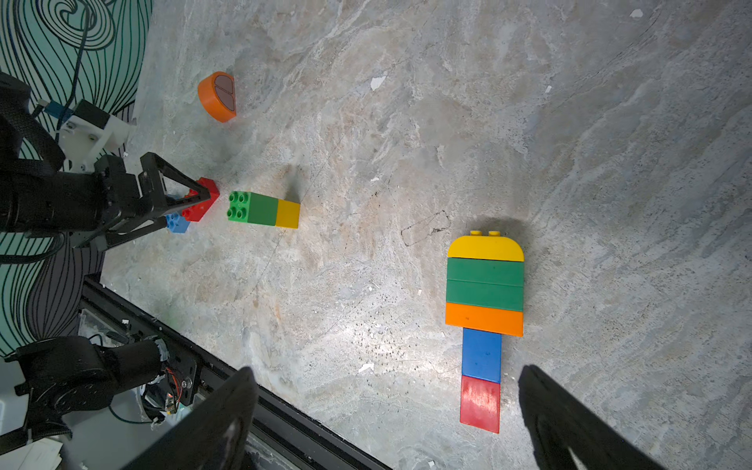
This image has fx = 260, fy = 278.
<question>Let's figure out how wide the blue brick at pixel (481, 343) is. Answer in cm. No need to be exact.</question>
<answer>3</answer>
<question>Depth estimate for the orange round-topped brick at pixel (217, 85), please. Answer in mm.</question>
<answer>401</answer>
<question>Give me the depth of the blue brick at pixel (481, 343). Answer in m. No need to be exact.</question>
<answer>0.23</answer>
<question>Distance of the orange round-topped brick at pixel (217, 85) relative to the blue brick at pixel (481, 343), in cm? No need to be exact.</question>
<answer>48</answer>
